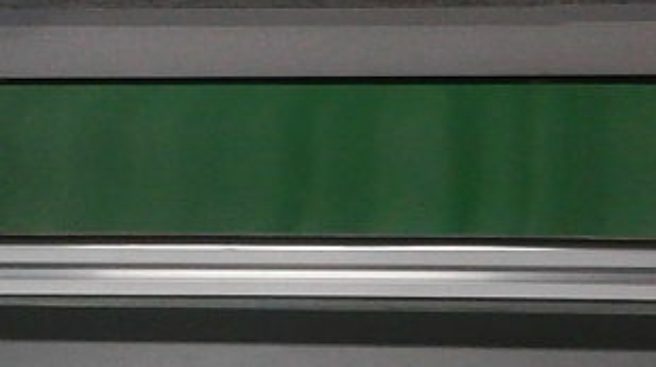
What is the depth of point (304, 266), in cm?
36.6
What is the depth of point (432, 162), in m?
0.412
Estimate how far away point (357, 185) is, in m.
0.397
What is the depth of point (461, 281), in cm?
36.4
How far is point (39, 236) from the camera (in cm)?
36.4
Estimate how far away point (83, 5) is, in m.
0.678
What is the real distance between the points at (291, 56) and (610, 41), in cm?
20.9
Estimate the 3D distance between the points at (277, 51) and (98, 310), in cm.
29.3
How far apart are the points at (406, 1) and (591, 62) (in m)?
0.128
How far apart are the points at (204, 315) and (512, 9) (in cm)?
32.7
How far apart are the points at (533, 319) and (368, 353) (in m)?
0.071
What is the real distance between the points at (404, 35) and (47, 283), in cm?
36.7
